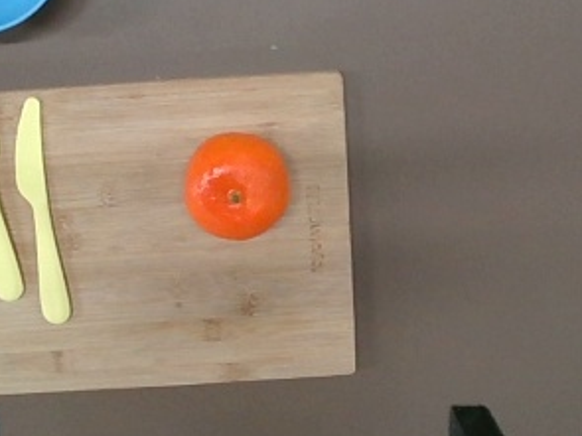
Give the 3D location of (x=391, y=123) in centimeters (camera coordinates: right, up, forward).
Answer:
(7.6, 7.2, 57.5)

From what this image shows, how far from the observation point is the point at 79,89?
0.547m

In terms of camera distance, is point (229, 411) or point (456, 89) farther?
point (229, 411)

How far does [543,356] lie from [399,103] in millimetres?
237

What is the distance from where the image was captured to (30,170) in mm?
559

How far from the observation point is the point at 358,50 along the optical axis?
0.559 meters

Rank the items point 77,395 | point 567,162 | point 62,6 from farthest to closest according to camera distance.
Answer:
point 77,395
point 567,162
point 62,6

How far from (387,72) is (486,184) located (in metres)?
0.116

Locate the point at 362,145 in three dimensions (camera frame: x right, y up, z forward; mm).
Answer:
(53, 56, 579)

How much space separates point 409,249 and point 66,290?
0.266 m

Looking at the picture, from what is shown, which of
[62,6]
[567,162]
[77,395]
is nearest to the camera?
[62,6]

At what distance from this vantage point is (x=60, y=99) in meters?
0.548

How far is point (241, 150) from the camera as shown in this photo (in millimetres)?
520

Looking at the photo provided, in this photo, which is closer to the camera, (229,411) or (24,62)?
(24,62)

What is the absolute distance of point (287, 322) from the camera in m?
0.603

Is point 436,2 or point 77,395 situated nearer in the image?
point 436,2

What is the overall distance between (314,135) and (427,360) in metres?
0.207

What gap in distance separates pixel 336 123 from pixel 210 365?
0.705ft

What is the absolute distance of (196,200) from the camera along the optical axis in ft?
1.714

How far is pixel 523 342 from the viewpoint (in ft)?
2.054

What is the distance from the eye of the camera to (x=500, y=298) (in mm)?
615

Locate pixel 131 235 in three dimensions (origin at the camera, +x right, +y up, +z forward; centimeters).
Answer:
(-12.1, -1.2, 58.0)

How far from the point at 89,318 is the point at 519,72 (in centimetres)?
37.8
